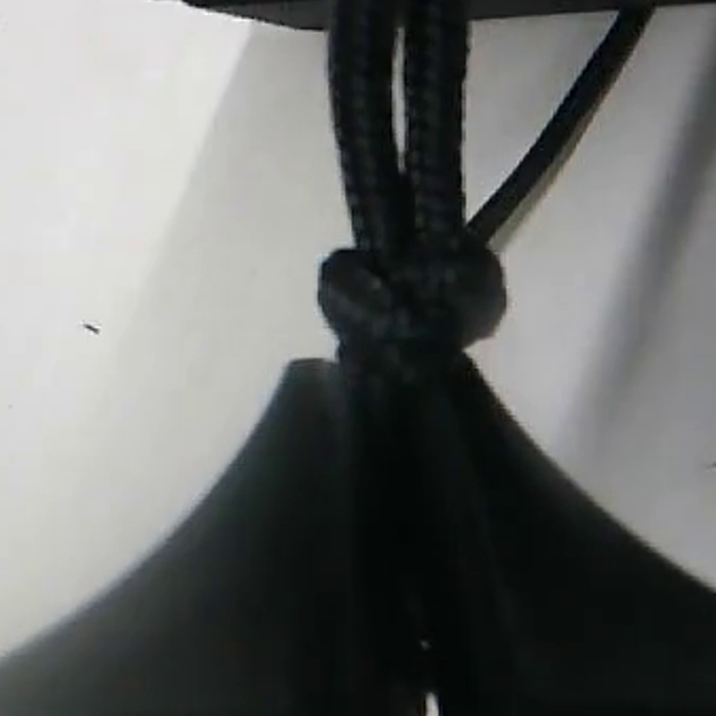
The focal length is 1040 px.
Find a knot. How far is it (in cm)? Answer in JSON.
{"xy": [403, 316], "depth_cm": 11.4}
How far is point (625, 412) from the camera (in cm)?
24.1
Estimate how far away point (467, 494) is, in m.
0.084
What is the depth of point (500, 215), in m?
0.258
